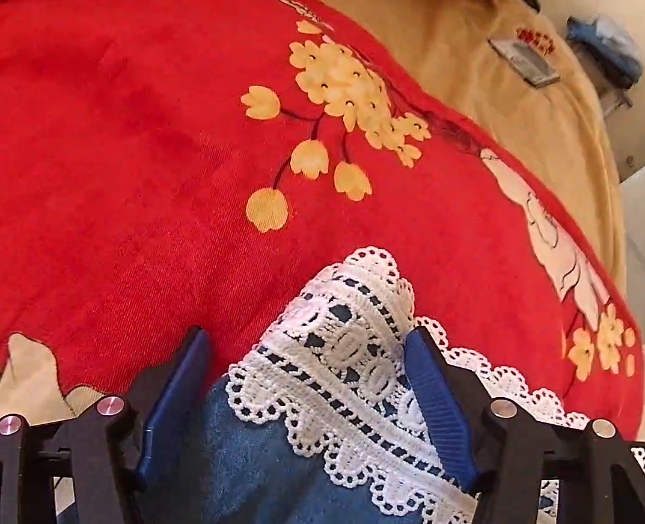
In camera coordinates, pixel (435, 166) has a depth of 0.170 metres.
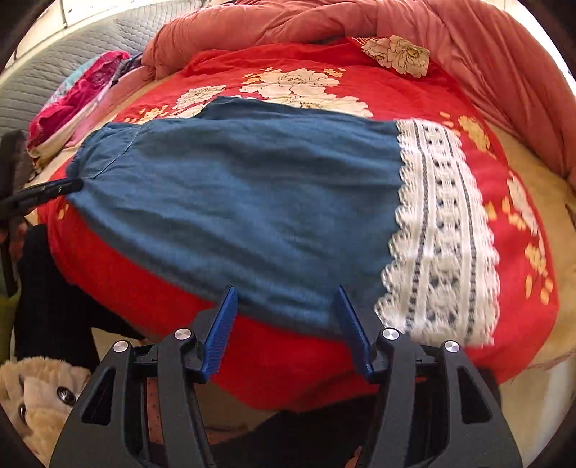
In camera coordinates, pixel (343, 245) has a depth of 0.116 metres.
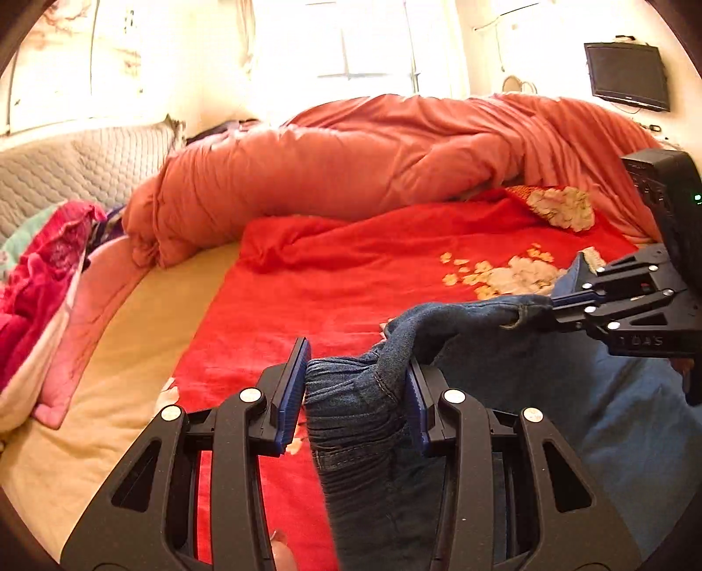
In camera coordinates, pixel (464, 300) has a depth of 0.313 metres.
